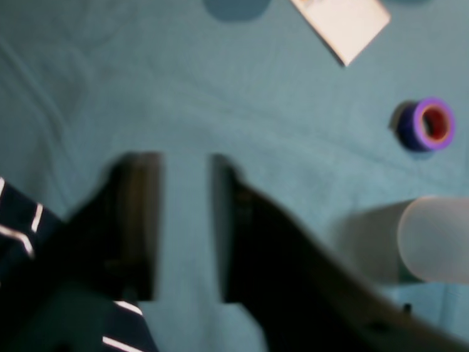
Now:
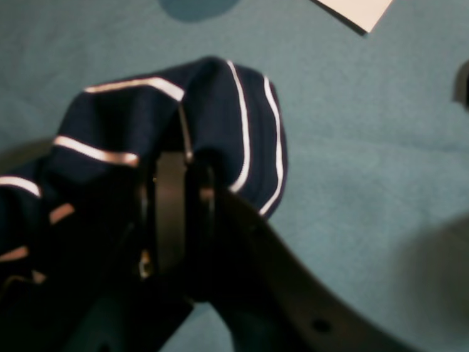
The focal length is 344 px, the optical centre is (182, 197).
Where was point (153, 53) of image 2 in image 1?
[189, 39]
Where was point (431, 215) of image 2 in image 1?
[358, 204]
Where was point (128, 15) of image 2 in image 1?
[176, 3]
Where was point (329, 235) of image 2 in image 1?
[292, 206]
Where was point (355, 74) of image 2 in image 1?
[331, 92]
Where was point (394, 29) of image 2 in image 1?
[364, 65]
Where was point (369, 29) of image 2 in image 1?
[348, 61]
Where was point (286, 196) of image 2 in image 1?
[269, 173]
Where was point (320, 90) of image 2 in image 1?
[305, 99]
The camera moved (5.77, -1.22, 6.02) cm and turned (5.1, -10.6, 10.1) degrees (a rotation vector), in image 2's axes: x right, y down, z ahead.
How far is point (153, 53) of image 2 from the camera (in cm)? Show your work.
Match in image 1: (189, 39)
Lens distortion: small
Without the rotation = (189, 39) rotated by (-5.1, 10.6, -10.1) degrees = (227, 68)
Parallax in x = 227 − 153 = 74 px
Pixels from centre = 227 − 182 = 45 px
Depth = (focal length × move right − pixels from centre × move ahead) / parallax = (344 × 5.77 − 45 × 6.02) / 74 = (1984.88 − 270.9) / 74 = 1713.98 / 74 = 23.2 cm
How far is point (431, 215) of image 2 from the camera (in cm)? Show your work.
Match in image 1: (358, 204)
Lens distortion: small
Without the rotation = (358, 204) rotated by (-5.1, 10.6, -10.1) degrees = (449, 196)
Parallax in y = 196 − 215 = -19 px
Pixels from centre = 196 − 197 = -1 px
Depth = (focal length × move down − pixels from centre × move ahead) / parallax = (344 × (-1.22) − (-1) × 6.02) / (-19) = (-419.68 − (-6.02)) / (-19) = -413.66 / (-19) = 21.8 cm
